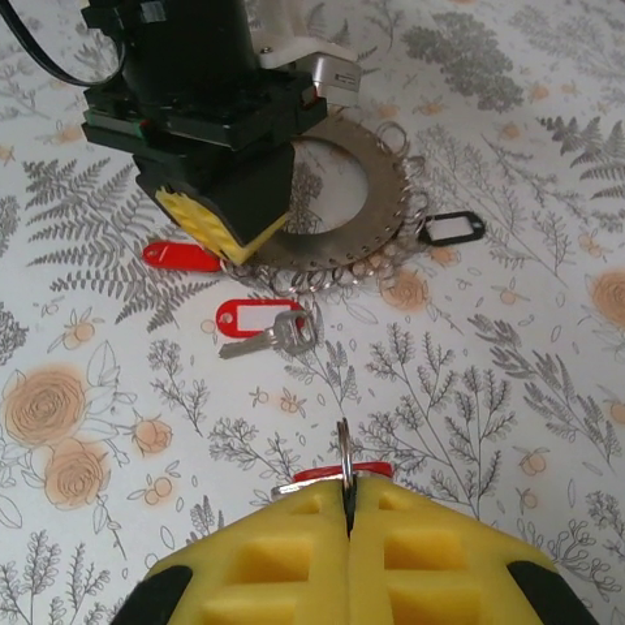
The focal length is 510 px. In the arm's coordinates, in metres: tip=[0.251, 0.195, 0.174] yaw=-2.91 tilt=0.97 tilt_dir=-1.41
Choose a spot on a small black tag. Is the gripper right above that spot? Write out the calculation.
Small black tag: at (477, 227)
Where the gripper would land: (309, 568)
Error right in the image ≈ 0.106 m
Error up in the image ≈ 0.199 m
Image right, in the arm's axes = (cos(yaw), sin(yaw)) = (cos(-2.91), sin(-2.91)) = (-0.973, -0.230)
Image up, in the arm's axes = (-sin(yaw), cos(yaw)) = (0.230, -0.973)
Move = error right × image right + error up × image up = 0.106 × (-0.973, -0.230) + 0.199 × (0.230, -0.973) = (-0.057, -0.218) m
New position = tip + move = (0.251, 0.195) + (-0.057, -0.218) = (0.194, -0.023) m
Length of the move = √((-0.057)² + (-0.218)²) = 0.225 m
Lined up (within 0.02 m)? 0.225 ≥ 0.02, so no
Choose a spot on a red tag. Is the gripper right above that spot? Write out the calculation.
Red tag: at (164, 254)
Where the gripper would land: (309, 568)
Error right in the image ≈ -0.086 m
Error up in the image ≈ 0.162 m
Image right, in the arm's axes = (cos(yaw), sin(yaw)) = (cos(-2.91), sin(-2.91)) = (-0.973, -0.230)
Image up, in the arm's axes = (-sin(yaw), cos(yaw)) = (0.230, -0.973)
Move = error right × image right + error up × image up = -0.086 × (-0.973, -0.230) + 0.162 × (0.230, -0.973) = (0.121, -0.138) m
New position = tip + move = (0.251, 0.195) + (0.121, -0.138) = (0.372, 0.057) m
Length of the move = √(0.121² + (-0.138)²) = 0.184 m
Lined up (within 0.02 m)? 0.184 ≥ 0.02, so no
